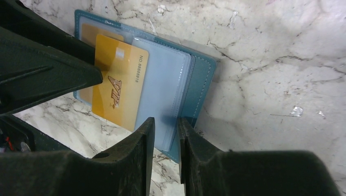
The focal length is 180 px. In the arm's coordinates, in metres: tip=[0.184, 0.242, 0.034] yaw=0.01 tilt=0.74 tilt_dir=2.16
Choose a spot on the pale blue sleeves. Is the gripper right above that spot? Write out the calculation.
Pale blue sleeves: pixel (163, 89)
Spot straight below the gripper: (170, 117)
Gap right in the image ≈ -0.007 m
Gap up in the image ≈ 0.024 m
Image right, in the arm's axes = (cos(yaw), sin(yaw)) = (cos(0.01), sin(0.01)) = (1.000, 0.010)
Image up, in the arm's axes = (-sin(yaw), cos(yaw)) = (-0.010, 1.000)
Move = gap right × image right + gap up × image up = -0.007 × (1.000, 0.010) + 0.024 × (-0.010, 1.000) = (-0.007, 0.024) m
Target = tip + move = (0.184, 0.242) + (-0.007, 0.024) = (0.177, 0.266) m
Length of the move = √((-0.007)² + 0.024²) = 0.025 m
Lined up (within 0.02 m)? 0.025 ≥ 0.02, so no
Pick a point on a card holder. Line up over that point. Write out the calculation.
Card holder: pixel (202, 81)
Spot straight below the gripper: (170, 117)
Gap right in the image ≈ 0.026 m
Gap up in the image ≈ 0.033 m
Image right, in the arm's axes = (cos(yaw), sin(yaw)) = (cos(0.01), sin(0.01)) = (1.000, 0.010)
Image up, in the arm's axes = (-sin(yaw), cos(yaw)) = (-0.010, 1.000)
Move = gap right × image right + gap up × image up = 0.026 × (1.000, 0.010) + 0.033 × (-0.010, 1.000) = (0.026, 0.033) m
Target = tip + move = (0.184, 0.242) + (0.026, 0.033) = (0.210, 0.275) m
Length of the move = √(0.026² + 0.033²) = 0.042 m
Lined up before the move (within 0.02 m)? 0.042 ≥ 0.02, so no
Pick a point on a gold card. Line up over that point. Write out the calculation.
Gold card: pixel (118, 85)
Spot straight below the gripper: (170, 117)
Gap right in the image ≈ -0.054 m
Gap up in the image ≈ 0.025 m
Image right, in the arm's axes = (cos(yaw), sin(yaw)) = (cos(0.01), sin(0.01)) = (1.000, 0.010)
Image up, in the arm's axes = (-sin(yaw), cos(yaw)) = (-0.010, 1.000)
Move = gap right × image right + gap up × image up = -0.054 × (1.000, 0.010) + 0.025 × (-0.010, 1.000) = (-0.054, 0.024) m
Target = tip + move = (0.184, 0.242) + (-0.054, 0.024) = (0.130, 0.266) m
Length of the move = √((-0.054)² + 0.024²) = 0.059 m
Lined up before the move (within 0.02 m)? 0.059 ≥ 0.02, so no
